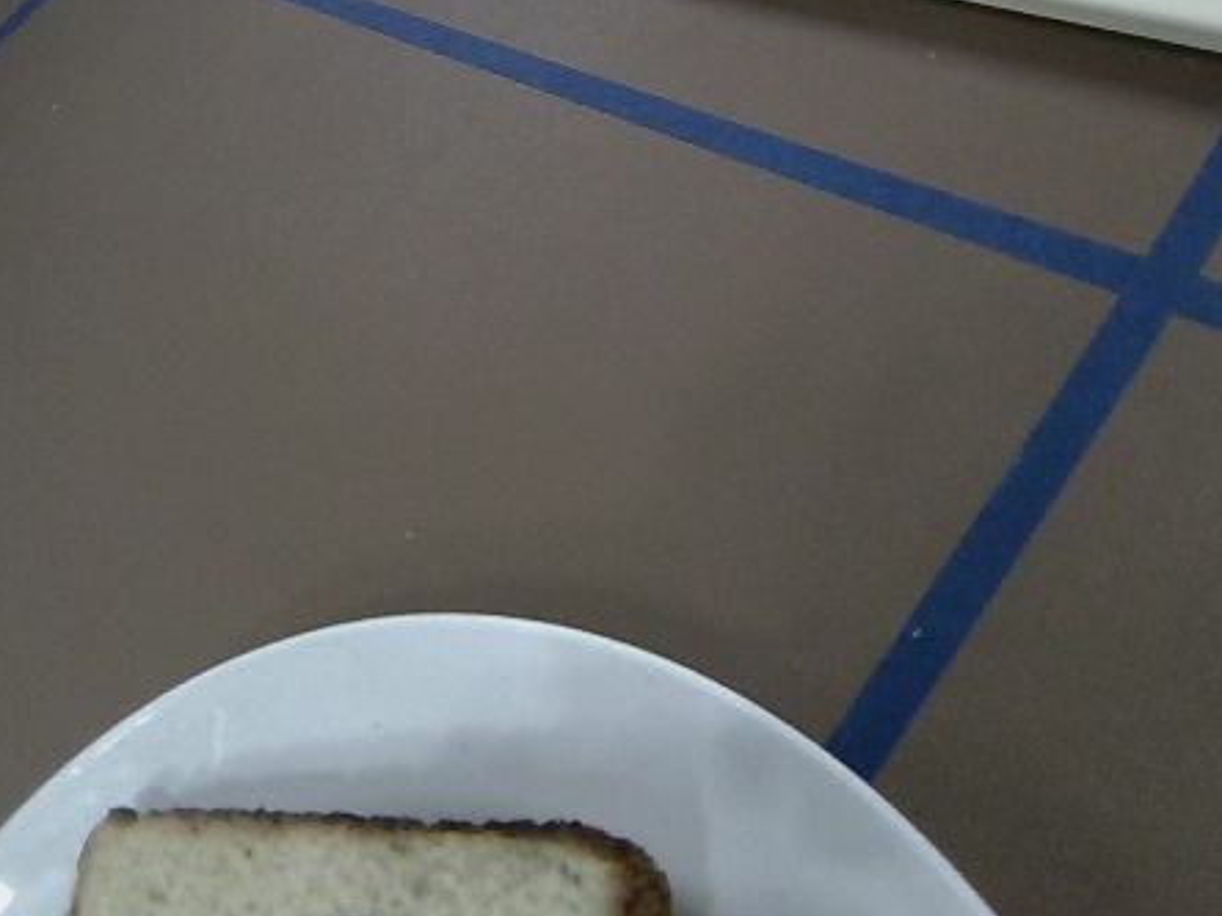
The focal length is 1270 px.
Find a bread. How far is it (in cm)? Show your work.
Location: (180, 887)
Edge pixels: (78, 887), (666, 887)
Size in pixels = 666 − 78 = 588 px
Physical size ≈ 10.2 cm
Depth = focal length × physical size / size in pixels = 1270 × 10.2 / 588 = 22.0 cm
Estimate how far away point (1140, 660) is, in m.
0.217
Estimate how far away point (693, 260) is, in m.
0.301
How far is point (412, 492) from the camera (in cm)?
29.5
